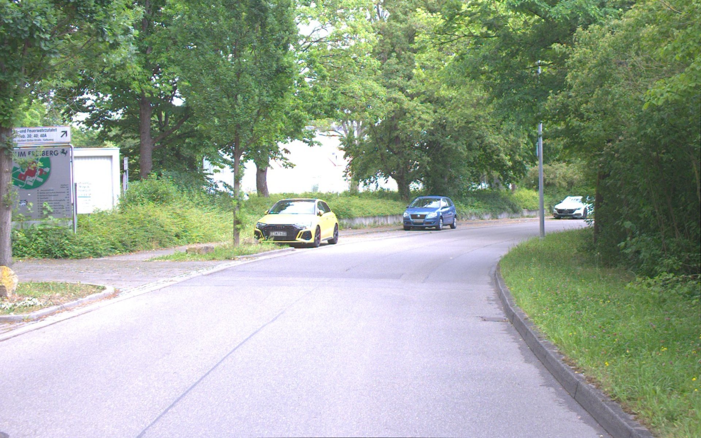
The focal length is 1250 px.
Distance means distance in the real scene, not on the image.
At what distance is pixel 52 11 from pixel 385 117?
4003cm

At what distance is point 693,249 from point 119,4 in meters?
9.16

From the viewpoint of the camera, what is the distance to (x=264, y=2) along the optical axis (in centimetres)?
3086

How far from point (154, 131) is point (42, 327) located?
32.4 m

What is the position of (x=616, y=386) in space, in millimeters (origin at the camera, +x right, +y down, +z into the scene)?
(1982, 1264, 9248)

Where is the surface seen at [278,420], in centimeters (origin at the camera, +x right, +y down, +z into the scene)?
(-50, 145, 886)

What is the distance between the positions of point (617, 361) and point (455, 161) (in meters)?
55.5

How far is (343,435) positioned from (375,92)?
43927 mm

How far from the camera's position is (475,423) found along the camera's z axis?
340 inches

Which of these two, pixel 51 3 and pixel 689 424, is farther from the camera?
pixel 51 3

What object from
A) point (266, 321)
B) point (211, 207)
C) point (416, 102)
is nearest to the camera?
point (266, 321)

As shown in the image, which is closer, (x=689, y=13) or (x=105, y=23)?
(x=689, y=13)

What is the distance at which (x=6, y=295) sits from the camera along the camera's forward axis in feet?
54.0

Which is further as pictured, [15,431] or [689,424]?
[15,431]

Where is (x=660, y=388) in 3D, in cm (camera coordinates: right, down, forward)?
(207, 115, 829)

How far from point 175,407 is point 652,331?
510 centimetres

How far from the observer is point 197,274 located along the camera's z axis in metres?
24.1

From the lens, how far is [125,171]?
4345cm

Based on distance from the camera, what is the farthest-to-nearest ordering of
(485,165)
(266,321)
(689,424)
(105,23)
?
(485,165) > (105,23) > (266,321) > (689,424)

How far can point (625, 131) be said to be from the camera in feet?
69.9

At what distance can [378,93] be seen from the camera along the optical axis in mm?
52302

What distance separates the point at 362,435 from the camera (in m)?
8.21

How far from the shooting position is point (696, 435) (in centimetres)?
703
